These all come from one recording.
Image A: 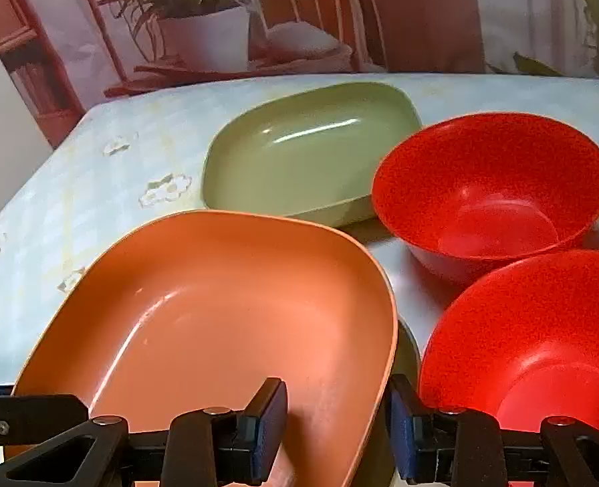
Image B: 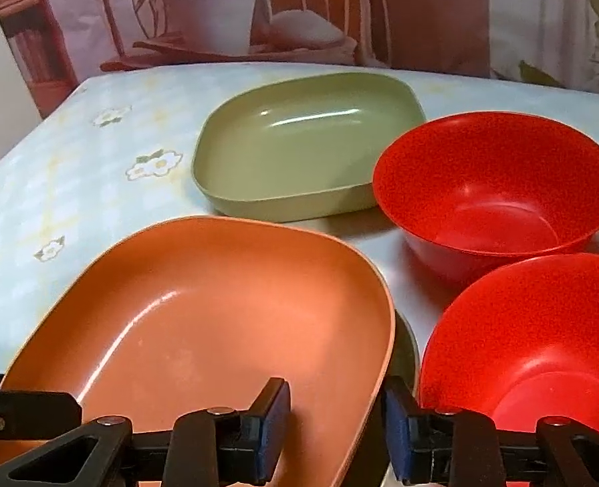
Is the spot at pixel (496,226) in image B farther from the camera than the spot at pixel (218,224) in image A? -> yes
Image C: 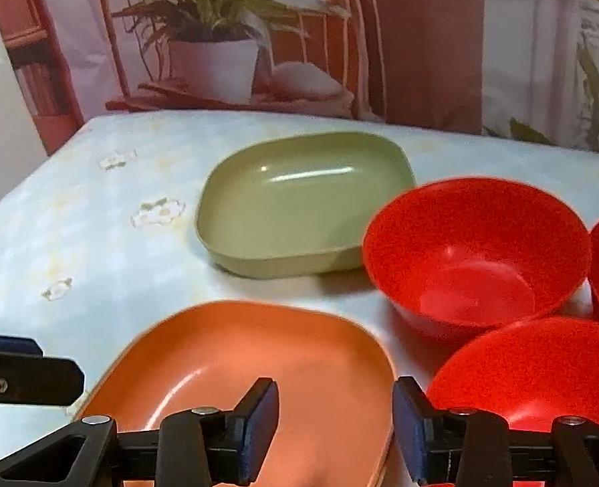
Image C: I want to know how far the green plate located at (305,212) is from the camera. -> 36.8 centimetres
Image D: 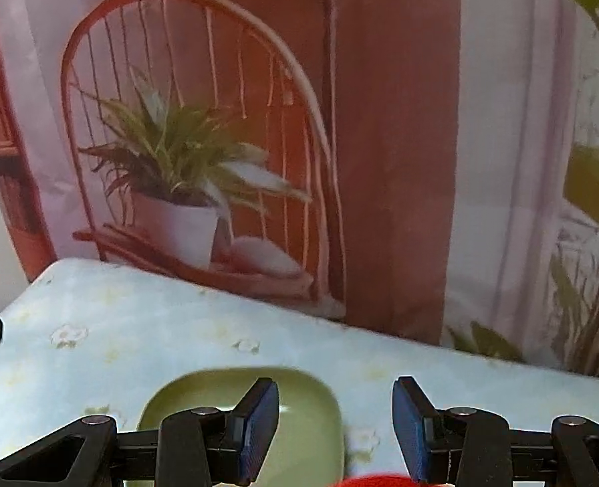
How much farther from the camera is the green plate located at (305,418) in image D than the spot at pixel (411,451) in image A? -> 26.1 centimetres
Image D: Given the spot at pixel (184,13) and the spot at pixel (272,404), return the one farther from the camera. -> the spot at pixel (184,13)
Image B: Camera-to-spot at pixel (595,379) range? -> 17.4 centimetres
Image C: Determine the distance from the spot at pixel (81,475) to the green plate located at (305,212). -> 31.0 centimetres
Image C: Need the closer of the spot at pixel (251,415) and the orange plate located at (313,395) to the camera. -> the spot at pixel (251,415)
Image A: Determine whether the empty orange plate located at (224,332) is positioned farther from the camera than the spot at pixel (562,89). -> no
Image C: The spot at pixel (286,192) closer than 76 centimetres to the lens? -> yes
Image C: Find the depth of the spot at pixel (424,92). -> 52.3 centimetres
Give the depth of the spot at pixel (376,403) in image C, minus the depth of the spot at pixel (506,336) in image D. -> -24.6 centimetres
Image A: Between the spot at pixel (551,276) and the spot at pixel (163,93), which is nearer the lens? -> the spot at pixel (551,276)
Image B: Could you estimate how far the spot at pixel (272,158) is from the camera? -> 34.9 centimetres
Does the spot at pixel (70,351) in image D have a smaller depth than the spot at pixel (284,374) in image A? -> no
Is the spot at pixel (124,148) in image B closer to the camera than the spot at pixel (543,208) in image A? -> no
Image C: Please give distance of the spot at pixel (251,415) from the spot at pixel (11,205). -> 49.8 centimetres
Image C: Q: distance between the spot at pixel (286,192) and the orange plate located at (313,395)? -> 19.8 centimetres
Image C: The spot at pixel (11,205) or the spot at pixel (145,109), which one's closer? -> the spot at pixel (11,205)
